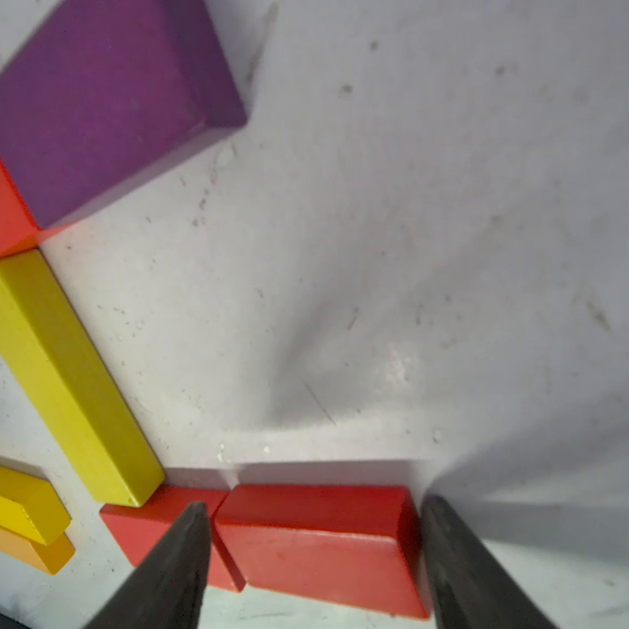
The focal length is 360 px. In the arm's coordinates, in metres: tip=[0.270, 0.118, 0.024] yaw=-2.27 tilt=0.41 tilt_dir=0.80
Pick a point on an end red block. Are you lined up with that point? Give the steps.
End red block: at (322, 541)
Spot straight below the gripper: (320, 508)
Offset right in the picture ≈ 0.002 m
Offset up in the picture ≈ -0.006 m
Picture right, in the arm's axes = (cos(yaw), sin(yaw)) = (cos(-2.27), sin(-2.27)) = (-0.644, -0.765)
Picture up, in the arm's axes = (-sin(yaw), cos(yaw)) = (0.765, -0.644)
Move = offset right * picture right + offset up * picture up = 0.002 * (-0.644, -0.765) + (-0.006) * (0.765, -0.644) = (-0.006, 0.002) m
New position = tip + move = (0.270, 0.118) + (-0.006, 0.002) = (0.264, 0.120) m
Length of the move = sqrt((-0.006)^2 + 0.002^2) = 0.006 m
Lined up (within 0.02 m)? 0.006 < 0.02, so yes
